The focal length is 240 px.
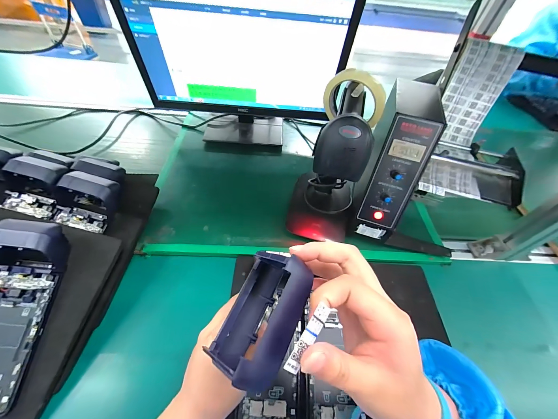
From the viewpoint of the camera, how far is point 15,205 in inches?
15.05

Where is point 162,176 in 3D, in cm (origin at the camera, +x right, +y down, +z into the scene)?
(-26.3, -7.5, 53.7)

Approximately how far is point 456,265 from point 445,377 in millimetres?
482

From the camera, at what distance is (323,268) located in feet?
0.610

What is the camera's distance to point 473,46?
36.9cm

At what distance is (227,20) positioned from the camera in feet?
1.574

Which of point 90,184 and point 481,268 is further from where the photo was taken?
point 481,268

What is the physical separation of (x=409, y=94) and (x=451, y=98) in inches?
2.88

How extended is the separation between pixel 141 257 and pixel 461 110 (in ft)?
1.986

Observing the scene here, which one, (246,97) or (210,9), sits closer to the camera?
(210,9)

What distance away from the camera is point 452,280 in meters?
0.637

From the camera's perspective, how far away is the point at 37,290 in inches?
12.47

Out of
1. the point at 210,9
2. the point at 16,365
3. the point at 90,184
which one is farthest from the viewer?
the point at 210,9

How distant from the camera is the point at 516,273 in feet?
1.575

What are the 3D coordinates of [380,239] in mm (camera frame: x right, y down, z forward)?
(189, 56, 448)

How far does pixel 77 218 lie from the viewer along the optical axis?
38.6cm

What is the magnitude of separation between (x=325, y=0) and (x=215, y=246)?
0.472 metres

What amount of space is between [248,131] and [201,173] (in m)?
0.184

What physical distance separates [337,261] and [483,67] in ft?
1.418

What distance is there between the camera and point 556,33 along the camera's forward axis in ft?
2.810

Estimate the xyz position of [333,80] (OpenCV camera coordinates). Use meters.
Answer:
(0.087, -0.206, 0.381)

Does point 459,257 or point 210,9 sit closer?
point 210,9

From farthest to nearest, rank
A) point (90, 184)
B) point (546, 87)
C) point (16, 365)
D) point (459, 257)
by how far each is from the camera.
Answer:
point (546, 87), point (459, 257), point (90, 184), point (16, 365)
